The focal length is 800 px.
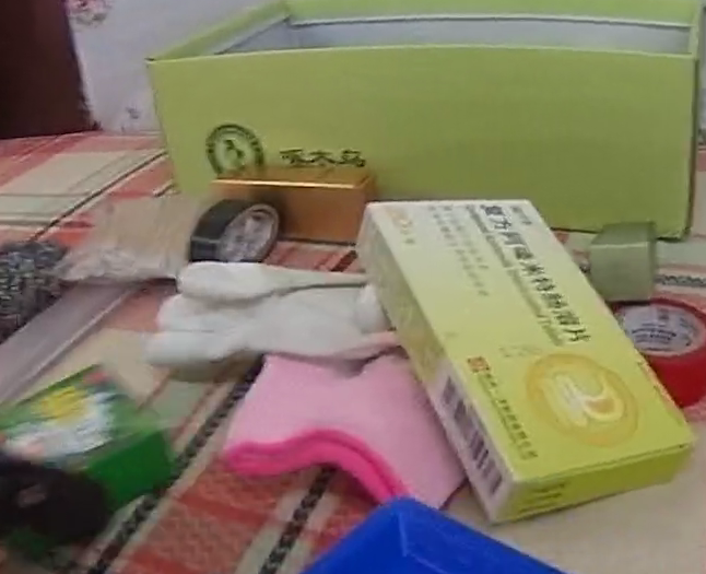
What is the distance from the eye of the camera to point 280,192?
1.300 feet

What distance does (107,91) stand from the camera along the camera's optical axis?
64.0 centimetres

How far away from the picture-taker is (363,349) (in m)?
0.263

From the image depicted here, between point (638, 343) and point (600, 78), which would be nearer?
point (638, 343)

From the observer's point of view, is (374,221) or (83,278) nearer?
(374,221)

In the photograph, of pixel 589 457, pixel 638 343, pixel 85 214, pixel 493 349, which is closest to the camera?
pixel 589 457

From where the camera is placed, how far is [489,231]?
27.5 cm

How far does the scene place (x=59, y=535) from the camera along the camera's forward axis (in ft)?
0.660

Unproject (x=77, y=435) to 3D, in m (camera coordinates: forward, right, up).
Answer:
(0.248, -0.090, -0.045)

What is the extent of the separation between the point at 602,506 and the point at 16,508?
0.530 feet

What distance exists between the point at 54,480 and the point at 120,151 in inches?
16.63

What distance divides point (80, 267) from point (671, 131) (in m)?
0.270

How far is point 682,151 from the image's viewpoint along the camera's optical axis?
1.076 ft

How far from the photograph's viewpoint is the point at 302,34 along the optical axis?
54.3 centimetres

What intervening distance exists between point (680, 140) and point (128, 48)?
0.445 meters

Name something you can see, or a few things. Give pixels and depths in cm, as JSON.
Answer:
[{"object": "yellow medicine carton", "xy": [526, 358], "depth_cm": 23.2}, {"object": "pink cloth", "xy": [343, 416], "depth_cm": 23.1}, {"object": "open lime-green box", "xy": [427, 117], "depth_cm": 37.1}]

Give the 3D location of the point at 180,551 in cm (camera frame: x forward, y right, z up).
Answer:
(22.7, -5.2, -7.6)

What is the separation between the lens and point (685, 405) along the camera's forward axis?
25.7cm
